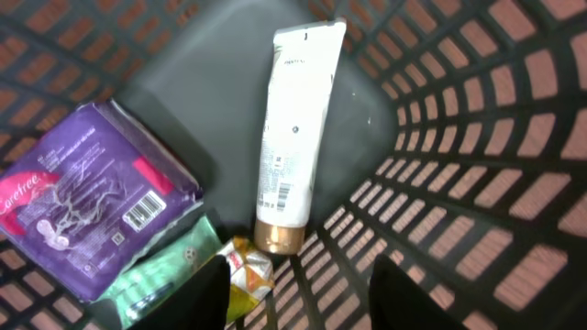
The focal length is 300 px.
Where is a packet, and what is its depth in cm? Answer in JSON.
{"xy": [143, 285], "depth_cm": 27.8}
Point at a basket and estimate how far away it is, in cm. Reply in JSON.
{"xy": [449, 193], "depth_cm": 18.2}
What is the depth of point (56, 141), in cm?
23.6
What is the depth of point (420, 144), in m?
0.25
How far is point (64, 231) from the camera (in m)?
0.24
